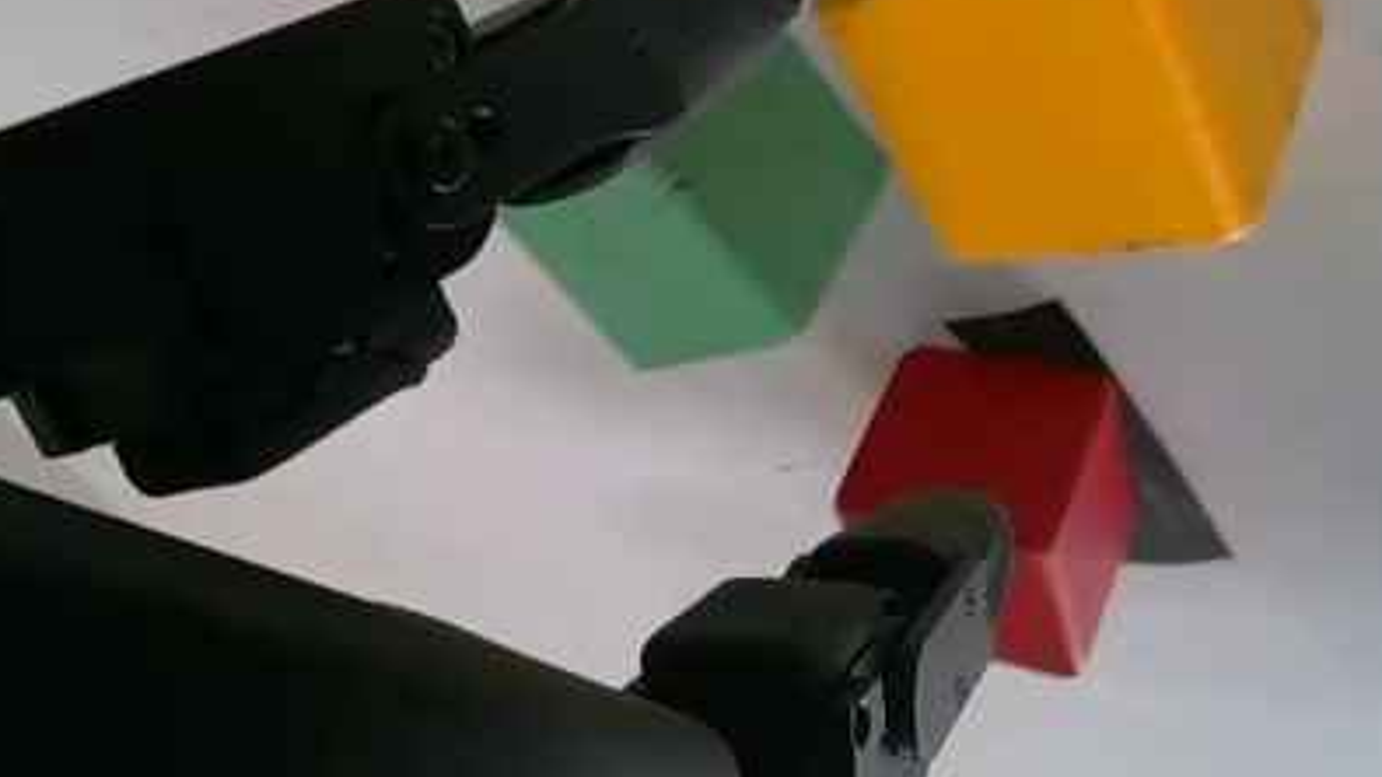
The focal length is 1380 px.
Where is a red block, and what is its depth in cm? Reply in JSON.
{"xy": [1026, 435], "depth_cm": 27.7}
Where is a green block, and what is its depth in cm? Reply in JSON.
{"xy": [708, 250], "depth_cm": 23.9}
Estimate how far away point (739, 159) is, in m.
0.243
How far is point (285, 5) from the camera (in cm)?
31.5
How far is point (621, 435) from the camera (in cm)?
39.9
